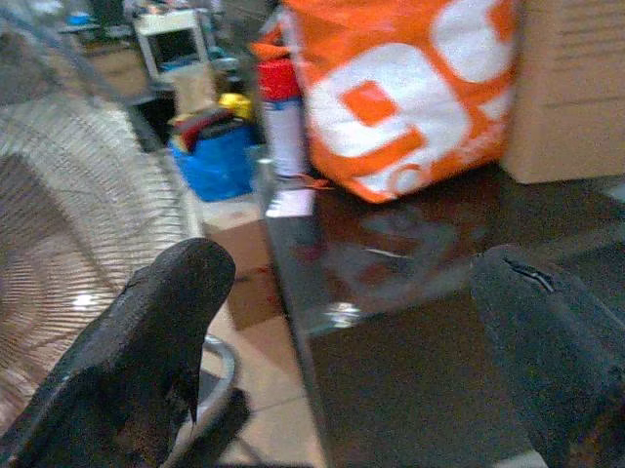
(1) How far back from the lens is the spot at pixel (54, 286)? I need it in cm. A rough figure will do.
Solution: 33 centimetres.
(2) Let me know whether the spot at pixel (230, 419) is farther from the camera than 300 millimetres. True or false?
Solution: True.
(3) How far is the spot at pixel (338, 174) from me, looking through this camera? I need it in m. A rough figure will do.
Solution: 0.58 metres.
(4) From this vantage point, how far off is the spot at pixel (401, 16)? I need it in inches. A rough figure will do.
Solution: 18 inches.
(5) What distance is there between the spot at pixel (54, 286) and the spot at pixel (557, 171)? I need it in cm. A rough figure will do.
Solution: 63 centimetres.
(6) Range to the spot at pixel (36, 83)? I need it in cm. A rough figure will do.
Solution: 32 centimetres.
